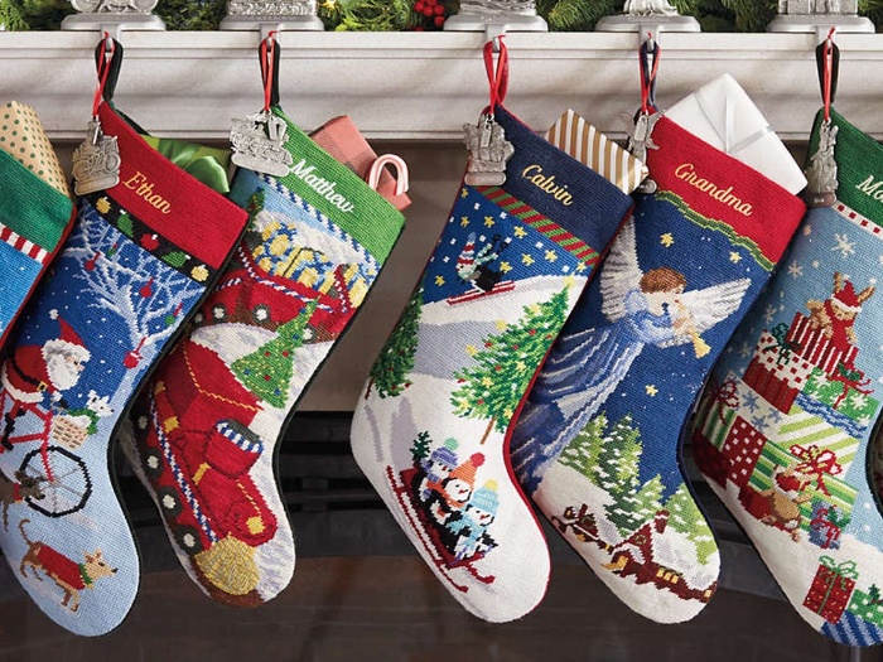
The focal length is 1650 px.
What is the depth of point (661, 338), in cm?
153.5
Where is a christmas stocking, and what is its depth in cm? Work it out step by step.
Position in the image: (483, 367)
Edge pixels: (443, 584), (503, 49)
Size in the image = √((503 − 443)² + (584 − 49)²) = 538 px
Physical size ≈ 50.6 cm
Depth = focal length × physical size ÷ size in the image = 1650 × 50.6 ÷ 538 = 155.2 cm
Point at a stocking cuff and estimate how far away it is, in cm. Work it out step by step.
Position in the image: (170, 197)
Edge pixels: (99, 116), (228, 254)
Size in the image = √((228 − 99)² + (254 − 116)²) = 189 px
Physical size ≈ 17.2 cm
Depth = focal length × physical size ÷ size in the image = 1650 × 17.2 ÷ 189 = 150.2 cm
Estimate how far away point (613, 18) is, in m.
1.55
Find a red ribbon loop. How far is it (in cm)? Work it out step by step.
Position in the image: (828, 73)
Edge pixels: (826, 120), (833, 27)
Size in the image = √((833 − 826)² + (120 − 27)²) = 93 px
Physical size ≈ 8.6 cm
Depth = focal length × physical size ÷ size in the image = 1650 × 8.6 ÷ 93 = 152.6 cm
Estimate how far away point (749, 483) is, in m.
1.58
